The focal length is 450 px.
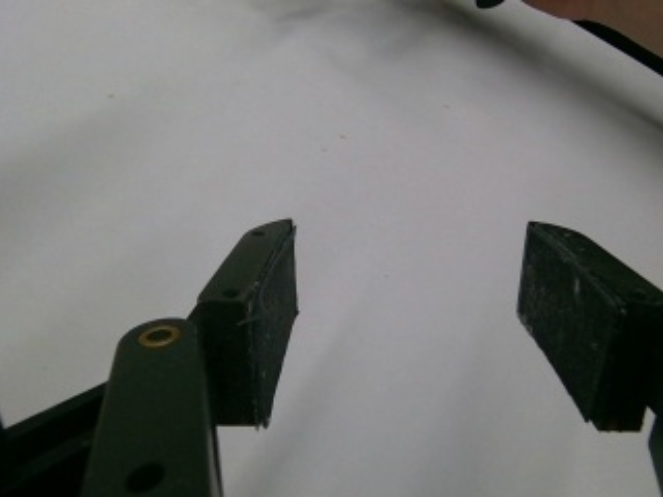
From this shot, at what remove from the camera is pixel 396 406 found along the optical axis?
178mm

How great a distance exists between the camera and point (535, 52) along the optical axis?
0.356 metres

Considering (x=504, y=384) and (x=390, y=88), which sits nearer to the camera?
(x=504, y=384)

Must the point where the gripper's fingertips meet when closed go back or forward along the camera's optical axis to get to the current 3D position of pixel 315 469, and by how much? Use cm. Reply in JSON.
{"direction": "forward", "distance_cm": 4.8}

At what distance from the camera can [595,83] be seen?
1.169 feet

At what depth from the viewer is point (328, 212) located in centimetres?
22.1

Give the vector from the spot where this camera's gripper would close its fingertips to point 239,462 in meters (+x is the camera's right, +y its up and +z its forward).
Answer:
(-0.050, -0.067, 0.044)

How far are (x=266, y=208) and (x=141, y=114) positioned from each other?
0.254 feet

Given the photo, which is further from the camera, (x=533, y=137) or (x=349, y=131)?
(x=533, y=137)

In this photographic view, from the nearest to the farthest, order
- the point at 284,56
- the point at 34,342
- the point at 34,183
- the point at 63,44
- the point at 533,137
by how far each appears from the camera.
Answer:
1. the point at 34,342
2. the point at 34,183
3. the point at 63,44
4. the point at 284,56
5. the point at 533,137

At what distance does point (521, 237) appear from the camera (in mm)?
245

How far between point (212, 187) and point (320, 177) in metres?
0.054

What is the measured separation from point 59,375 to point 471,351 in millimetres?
161

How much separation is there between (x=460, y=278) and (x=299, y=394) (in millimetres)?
99

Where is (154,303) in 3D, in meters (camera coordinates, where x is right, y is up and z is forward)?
(-0.068, -0.021, 0.177)

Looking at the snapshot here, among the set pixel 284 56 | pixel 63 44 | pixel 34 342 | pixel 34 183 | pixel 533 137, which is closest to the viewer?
pixel 34 342

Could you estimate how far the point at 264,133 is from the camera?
237mm

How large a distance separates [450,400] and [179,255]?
128mm

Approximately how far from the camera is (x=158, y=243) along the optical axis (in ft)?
0.625

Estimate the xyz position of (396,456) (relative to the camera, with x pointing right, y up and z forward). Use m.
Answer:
(0.025, -0.079, 0.168)

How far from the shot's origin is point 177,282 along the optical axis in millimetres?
184

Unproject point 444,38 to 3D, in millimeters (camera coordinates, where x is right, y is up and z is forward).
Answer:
(86, 159, 332)

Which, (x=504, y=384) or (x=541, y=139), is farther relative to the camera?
(x=541, y=139)

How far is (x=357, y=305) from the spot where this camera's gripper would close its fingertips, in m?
0.089

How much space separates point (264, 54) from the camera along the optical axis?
0.886ft

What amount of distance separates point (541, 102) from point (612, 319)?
0.986 feet

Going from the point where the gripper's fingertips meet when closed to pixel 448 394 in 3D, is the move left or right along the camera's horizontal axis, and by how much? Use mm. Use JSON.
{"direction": "right", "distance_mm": 31}
